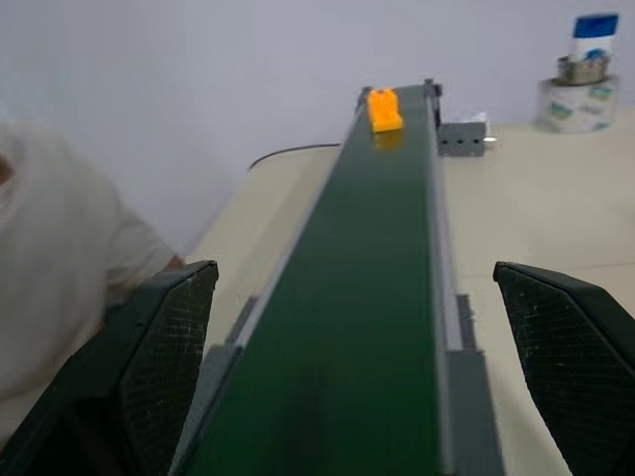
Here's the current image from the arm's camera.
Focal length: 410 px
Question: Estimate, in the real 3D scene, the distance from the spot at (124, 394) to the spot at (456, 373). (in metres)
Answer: Straight line: 0.111 m.

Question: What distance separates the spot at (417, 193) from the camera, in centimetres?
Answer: Looks like 27.2 cm.

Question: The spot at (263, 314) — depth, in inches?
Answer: I'd estimate 7.4 in.

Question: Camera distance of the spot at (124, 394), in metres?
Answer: It's roughly 0.058 m from the lens.

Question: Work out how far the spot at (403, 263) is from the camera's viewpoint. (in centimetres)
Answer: It's 20.3 cm away.

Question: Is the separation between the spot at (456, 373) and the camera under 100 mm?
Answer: no

